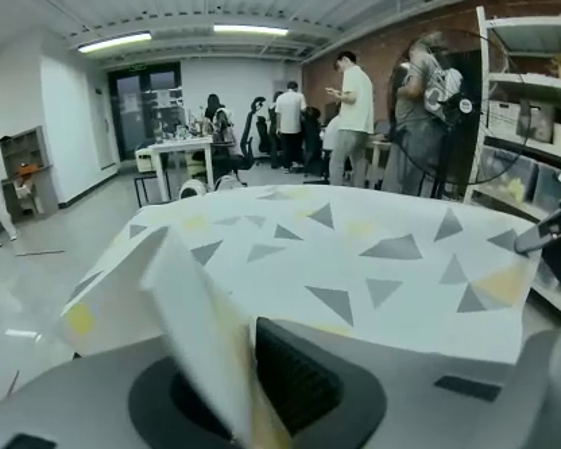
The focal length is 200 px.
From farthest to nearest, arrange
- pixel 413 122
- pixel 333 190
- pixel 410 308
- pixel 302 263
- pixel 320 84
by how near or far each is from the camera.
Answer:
pixel 320 84 → pixel 413 122 → pixel 333 190 → pixel 302 263 → pixel 410 308

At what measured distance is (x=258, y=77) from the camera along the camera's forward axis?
167.18 inches

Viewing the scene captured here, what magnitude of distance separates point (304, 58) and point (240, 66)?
1.566 metres

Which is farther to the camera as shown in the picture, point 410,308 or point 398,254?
point 398,254

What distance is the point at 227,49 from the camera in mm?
3588

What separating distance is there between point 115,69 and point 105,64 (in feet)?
1.338

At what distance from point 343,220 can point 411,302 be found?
0.254m

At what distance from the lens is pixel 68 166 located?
217.2 cm

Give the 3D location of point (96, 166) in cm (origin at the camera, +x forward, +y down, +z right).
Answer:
(305.8, -119.0, -370.7)

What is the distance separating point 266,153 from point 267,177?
144.4 centimetres

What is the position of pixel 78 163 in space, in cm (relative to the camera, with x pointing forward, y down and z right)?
(247.1, -107.7, -350.9)

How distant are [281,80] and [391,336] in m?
5.625

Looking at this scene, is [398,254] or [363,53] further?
[363,53]

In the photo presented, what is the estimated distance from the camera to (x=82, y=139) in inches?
100.45

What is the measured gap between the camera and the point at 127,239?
343 millimetres

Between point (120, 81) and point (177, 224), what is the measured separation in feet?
18.789

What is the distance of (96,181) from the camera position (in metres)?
3.055

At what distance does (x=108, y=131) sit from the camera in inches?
139.49

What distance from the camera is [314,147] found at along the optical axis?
2687 millimetres

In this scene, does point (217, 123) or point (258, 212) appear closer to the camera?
point (258, 212)

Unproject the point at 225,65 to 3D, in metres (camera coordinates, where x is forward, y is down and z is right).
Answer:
(3.899, -3.746, -1.172)

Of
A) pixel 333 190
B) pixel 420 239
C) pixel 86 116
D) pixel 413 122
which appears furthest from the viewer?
pixel 86 116

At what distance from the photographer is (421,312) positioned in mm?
236
